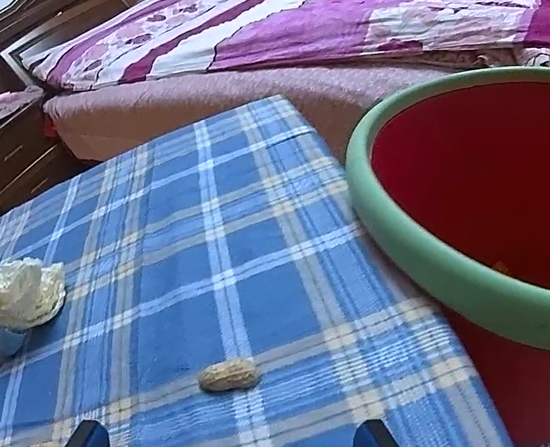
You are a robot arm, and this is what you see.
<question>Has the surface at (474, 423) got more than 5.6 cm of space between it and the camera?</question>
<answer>Yes.</answer>
